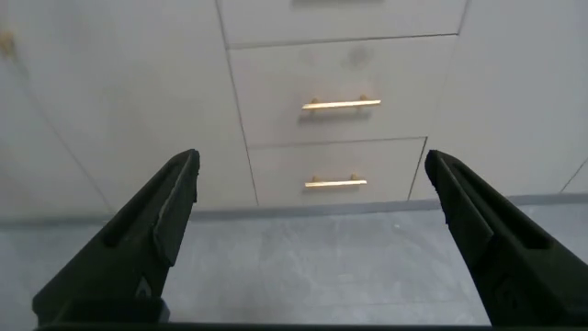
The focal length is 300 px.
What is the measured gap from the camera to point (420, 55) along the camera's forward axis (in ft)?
1.828

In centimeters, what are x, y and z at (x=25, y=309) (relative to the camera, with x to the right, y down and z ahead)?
(-67.5, 36.3, 75.4)

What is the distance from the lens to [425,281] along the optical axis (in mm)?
743

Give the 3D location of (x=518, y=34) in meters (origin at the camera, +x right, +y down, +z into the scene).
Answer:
(0.412, -0.240, 0.543)

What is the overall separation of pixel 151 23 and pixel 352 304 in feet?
2.352

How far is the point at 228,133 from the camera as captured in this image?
65.4 cm

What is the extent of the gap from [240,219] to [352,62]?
56.0 cm

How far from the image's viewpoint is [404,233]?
854 mm

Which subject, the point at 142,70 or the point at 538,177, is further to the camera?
the point at 538,177

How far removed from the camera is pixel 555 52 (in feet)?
1.870

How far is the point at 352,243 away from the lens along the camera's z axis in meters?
0.835

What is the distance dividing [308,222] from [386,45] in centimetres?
53.3

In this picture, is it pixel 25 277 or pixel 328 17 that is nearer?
pixel 328 17

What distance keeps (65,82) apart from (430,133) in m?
0.753

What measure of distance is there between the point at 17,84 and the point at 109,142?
17.9cm

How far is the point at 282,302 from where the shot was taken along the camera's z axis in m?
0.727

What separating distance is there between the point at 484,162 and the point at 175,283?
851 millimetres

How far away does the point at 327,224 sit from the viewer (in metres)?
0.882

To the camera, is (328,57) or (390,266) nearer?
(328,57)

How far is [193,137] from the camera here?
655 millimetres

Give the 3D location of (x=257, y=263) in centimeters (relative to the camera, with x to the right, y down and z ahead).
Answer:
(-9.4, 26.2, 80.3)
